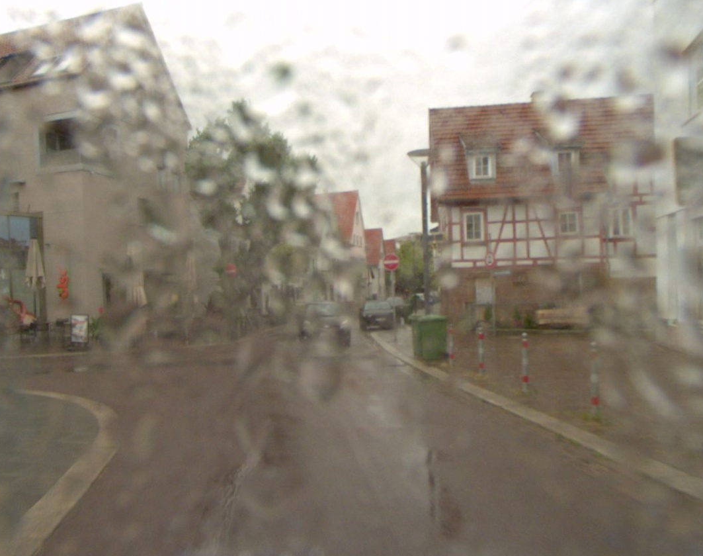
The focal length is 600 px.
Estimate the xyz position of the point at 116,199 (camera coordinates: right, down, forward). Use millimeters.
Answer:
(-10925, -3576, 26464)

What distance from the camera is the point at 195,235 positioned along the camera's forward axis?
39123 millimetres

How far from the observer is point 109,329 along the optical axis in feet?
59.6

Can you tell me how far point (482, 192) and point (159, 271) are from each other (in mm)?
15774

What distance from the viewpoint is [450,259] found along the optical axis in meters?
28.6

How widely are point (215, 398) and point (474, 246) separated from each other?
19087 millimetres

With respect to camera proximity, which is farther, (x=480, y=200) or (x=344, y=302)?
(x=344, y=302)

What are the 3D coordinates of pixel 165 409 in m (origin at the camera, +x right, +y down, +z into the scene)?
(-2.93, 2.02, 8.84)

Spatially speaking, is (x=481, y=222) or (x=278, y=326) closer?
(x=481, y=222)

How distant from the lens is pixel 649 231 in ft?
93.1

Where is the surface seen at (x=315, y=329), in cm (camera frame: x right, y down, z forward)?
(-138, 176, 2014)

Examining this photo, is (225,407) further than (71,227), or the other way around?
(71,227)

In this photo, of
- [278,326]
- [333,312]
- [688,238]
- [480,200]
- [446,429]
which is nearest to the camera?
[446,429]

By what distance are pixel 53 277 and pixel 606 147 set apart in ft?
82.3

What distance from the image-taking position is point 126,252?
1064 inches

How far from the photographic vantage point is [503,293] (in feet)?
89.4

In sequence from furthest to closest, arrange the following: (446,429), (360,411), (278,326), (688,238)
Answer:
(278,326) > (688,238) > (360,411) > (446,429)

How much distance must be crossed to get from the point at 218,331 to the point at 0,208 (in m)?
12.7

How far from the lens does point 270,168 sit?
89.3 feet

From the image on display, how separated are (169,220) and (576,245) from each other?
64.6ft

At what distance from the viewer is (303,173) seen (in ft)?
97.9

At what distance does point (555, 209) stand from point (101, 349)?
19.4 meters

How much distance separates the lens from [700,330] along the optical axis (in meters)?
14.9
